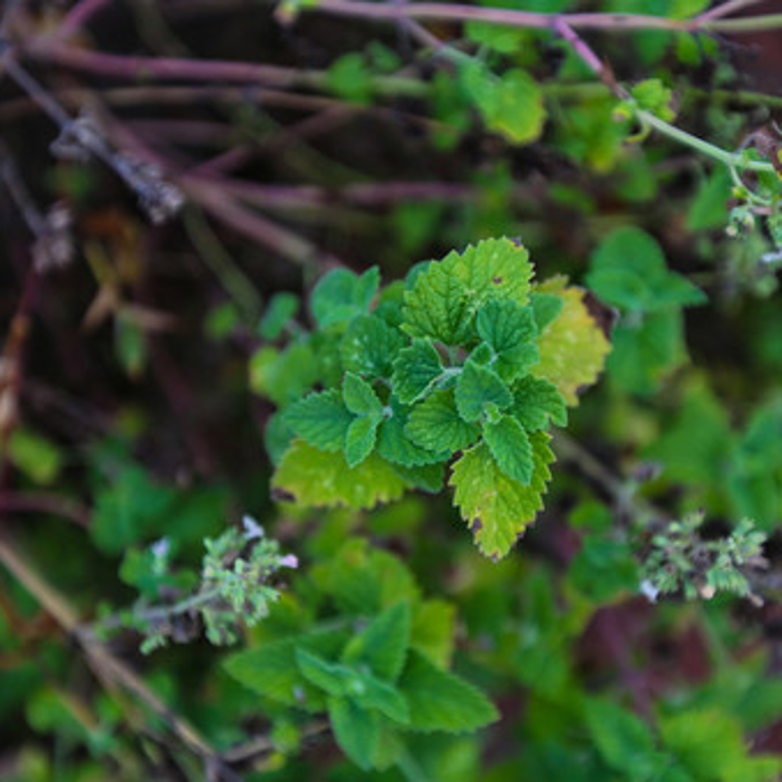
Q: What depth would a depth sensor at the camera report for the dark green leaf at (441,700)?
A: 48.4cm
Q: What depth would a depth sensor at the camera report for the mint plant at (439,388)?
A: 42.8cm
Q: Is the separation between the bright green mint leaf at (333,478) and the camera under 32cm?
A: no
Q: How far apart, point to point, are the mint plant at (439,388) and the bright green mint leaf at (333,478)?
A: 4.2cm
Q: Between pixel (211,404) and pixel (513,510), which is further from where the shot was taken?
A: pixel (211,404)
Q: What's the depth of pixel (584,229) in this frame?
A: 59.6cm
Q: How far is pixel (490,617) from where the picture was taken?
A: 56.7cm
